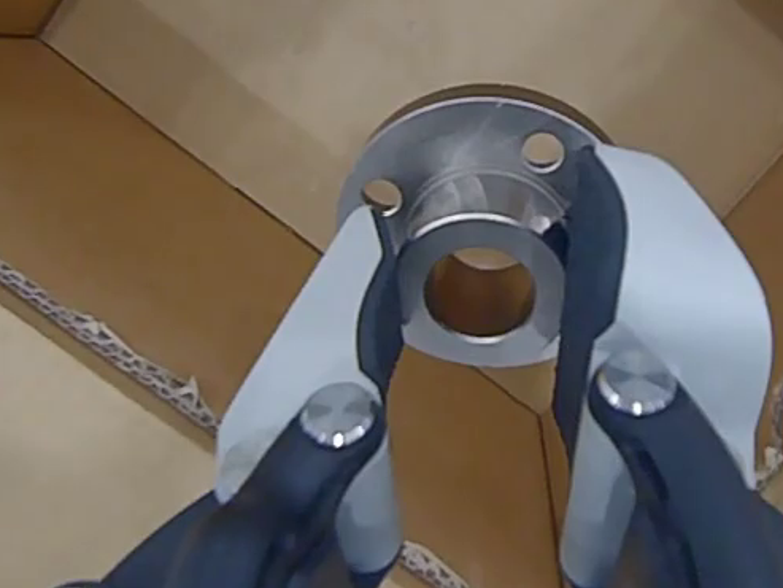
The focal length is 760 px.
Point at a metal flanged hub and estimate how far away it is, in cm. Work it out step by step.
Pixel: (470, 175)
Edges: (431, 353), (488, 89)
Size in the image = √((488 - 431)² + (353 - 89)²) = 270 px
Physical size ≈ 4.9 cm
Distance = focal length × physical size / size in the image = 760 × 4.9 / 270 = 13.8 cm
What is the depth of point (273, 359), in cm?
10.1
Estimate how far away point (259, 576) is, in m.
0.073
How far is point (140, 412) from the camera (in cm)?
19.9
